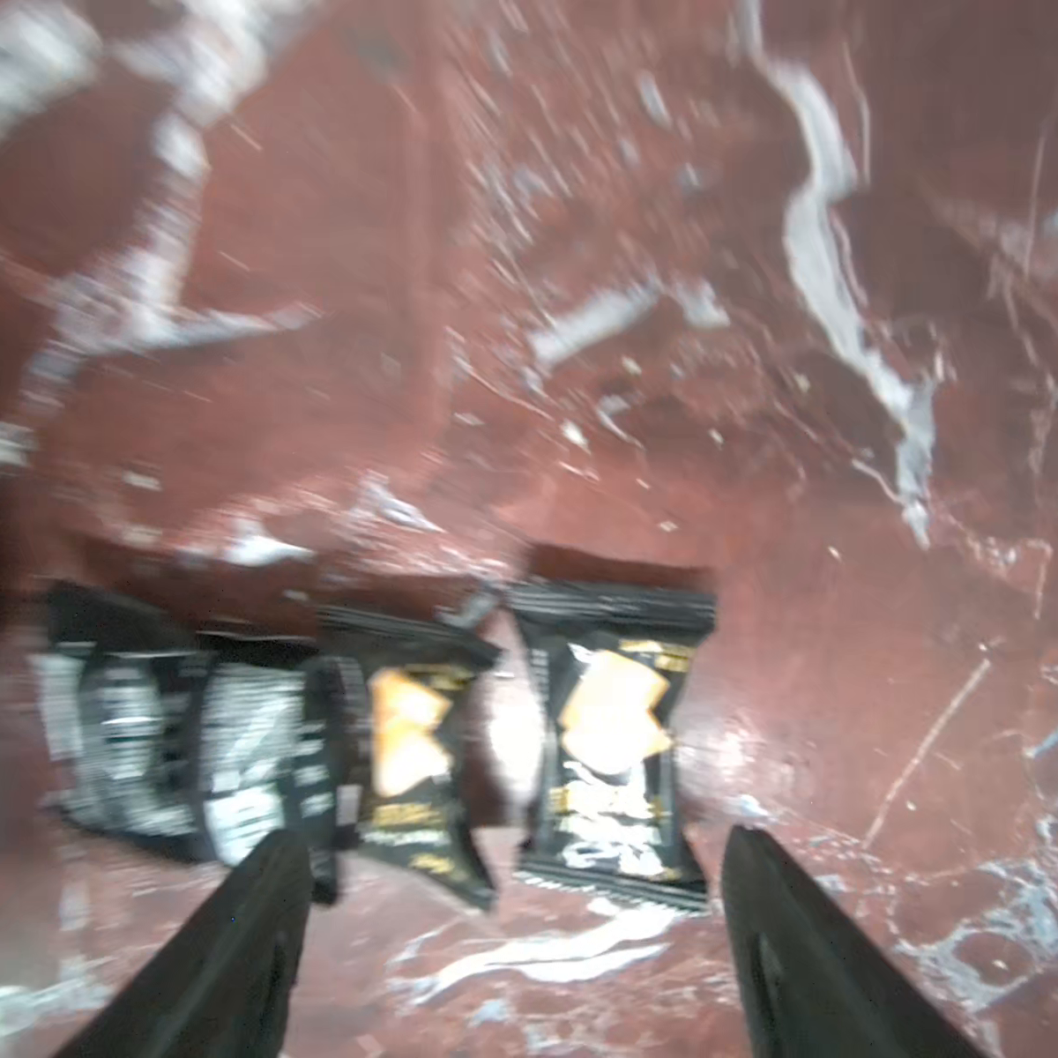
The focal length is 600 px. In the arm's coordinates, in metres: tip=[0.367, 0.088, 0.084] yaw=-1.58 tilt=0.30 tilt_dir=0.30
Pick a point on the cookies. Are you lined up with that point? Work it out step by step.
Cookies: at (613, 733)
Spot straight below the gripper: (539, 679)
Offset right in the picture: about 0.020 m
Offset up in the picture: about -0.013 m
Picture right, in the arm's axes = (cos(yaw), sin(yaw)) = (cos(-1.58), sin(-1.58)) = (-0.009, -1.000)
Picture up, in the arm's axes = (-sin(yaw), cos(yaw)) = (1.000, -0.009)
Move = offset right * picture right + offset up * picture up = 0.020 * (-0.009, -1.000) + (-0.013) * (1.000, -0.009) = (-0.013, -0.020) m
Target = tip + move = (0.367, 0.088) + (-0.013, -0.020) = (0.354, 0.068) m
Distance to move = sqrt((-0.013)^2 + (-0.020)^2) = 0.024 m
Lined up (within 0.02 m)? 0.024 >= 0.02, so no
